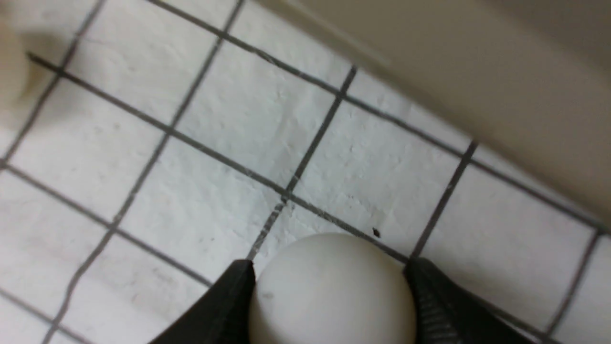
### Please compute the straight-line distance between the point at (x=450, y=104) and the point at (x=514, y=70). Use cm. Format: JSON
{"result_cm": 2.4}

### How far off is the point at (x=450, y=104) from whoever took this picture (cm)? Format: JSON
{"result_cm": 14.6}

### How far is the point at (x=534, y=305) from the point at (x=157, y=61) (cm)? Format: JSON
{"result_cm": 15.3}

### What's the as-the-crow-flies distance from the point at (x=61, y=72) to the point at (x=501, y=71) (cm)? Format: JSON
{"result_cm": 15.5}

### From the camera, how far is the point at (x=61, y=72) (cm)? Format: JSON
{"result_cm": 15.9}

